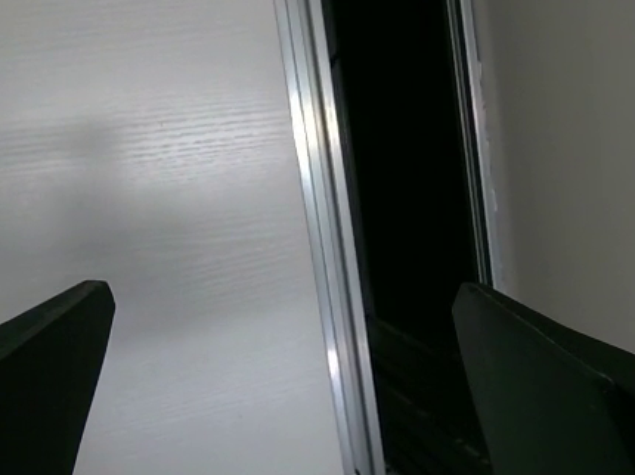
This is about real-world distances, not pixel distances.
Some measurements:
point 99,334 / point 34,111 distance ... 0.252 meters
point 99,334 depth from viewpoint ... 0.141 meters
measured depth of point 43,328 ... 0.109 meters
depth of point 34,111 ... 0.340 meters
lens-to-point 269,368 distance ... 0.419 meters
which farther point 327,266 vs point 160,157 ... point 327,266
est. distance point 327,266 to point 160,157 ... 0.143 meters
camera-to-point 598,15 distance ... 0.386 meters
